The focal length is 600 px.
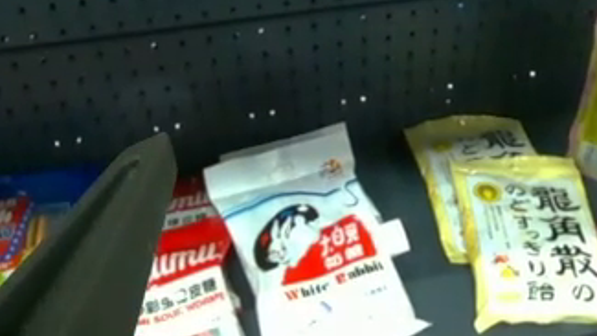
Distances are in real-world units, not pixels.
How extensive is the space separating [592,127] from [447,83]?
16.1 centimetres

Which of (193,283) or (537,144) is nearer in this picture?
(193,283)

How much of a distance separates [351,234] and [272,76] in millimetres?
191

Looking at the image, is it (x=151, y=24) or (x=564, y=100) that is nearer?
(x=151, y=24)

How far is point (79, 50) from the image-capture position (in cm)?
57.6

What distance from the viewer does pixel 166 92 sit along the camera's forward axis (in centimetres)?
61.7

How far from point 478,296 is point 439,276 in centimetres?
4.3

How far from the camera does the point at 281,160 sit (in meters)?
0.585

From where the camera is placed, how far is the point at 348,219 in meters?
0.541

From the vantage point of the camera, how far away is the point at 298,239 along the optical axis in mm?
533

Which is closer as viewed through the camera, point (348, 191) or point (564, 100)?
point (348, 191)

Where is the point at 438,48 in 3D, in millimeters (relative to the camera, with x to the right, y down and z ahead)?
(149, -126, 627)

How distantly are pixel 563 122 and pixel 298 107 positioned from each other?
313mm

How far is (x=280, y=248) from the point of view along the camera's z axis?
52.7 centimetres

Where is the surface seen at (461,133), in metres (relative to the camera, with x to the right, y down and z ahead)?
(0.183, -0.039, 0.656)

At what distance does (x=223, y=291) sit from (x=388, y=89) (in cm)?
28.9

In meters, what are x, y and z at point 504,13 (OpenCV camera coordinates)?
(0.215, -0.161, 0.612)

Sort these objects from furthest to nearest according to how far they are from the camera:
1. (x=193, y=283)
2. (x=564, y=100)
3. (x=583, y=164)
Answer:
(x=564, y=100) > (x=583, y=164) > (x=193, y=283)

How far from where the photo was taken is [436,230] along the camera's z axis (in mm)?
582

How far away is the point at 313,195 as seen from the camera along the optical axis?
563 mm

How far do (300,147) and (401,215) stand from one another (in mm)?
122

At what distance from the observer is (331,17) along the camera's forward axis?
589 millimetres

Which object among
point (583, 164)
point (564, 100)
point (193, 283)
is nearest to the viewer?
point (193, 283)
